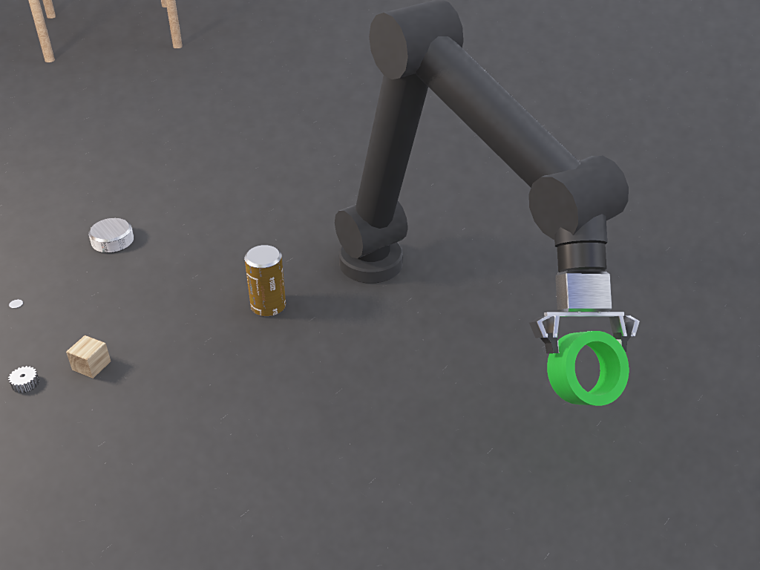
(1) What distance is the cube at column 88, row 356 from the camera at?
Solution: It's 1.30 meters away.
(2) If I drew a straight line from the cube at column 88, row 356 to the can at column 110, row 235, how long would it be?
Solution: About 0.37 meters, straight-line.
(3) How far do you reckon the spot at column 10, row 306 is from the spot at column 526, row 50?
Solution: Around 1.70 meters.
(4) What distance separates the can at column 110, row 235 from the camera?
Solution: I'd say 1.59 meters.
(5) From where the camera stands, is the spot at column 442, row 96 or the spot at column 526, row 50 closer?
Solution: The spot at column 442, row 96 is nearer the lens.
(6) How far from the camera would you say the spot at column 436, row 87 is?
Solution: About 1.16 meters from the camera.
(7) If you stretched a string from the spot at column 430, row 96 straight to the spot at column 442, row 96, how long would it be?
Solution: ~1.05 meters
